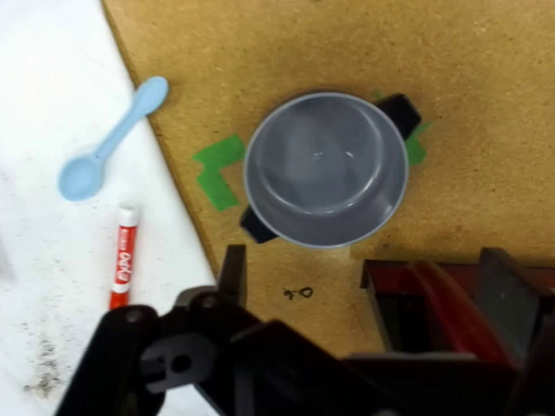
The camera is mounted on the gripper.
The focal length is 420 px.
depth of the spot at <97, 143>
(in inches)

I'd say 14.6 in.

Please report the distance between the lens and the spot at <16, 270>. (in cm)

42.5 cm.

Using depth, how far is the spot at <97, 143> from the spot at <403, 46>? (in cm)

Estimated: 26.8 cm.

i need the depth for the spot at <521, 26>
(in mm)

Looks like 328 mm.

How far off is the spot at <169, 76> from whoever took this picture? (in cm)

35.0 cm.

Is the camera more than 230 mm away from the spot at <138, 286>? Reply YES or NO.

YES

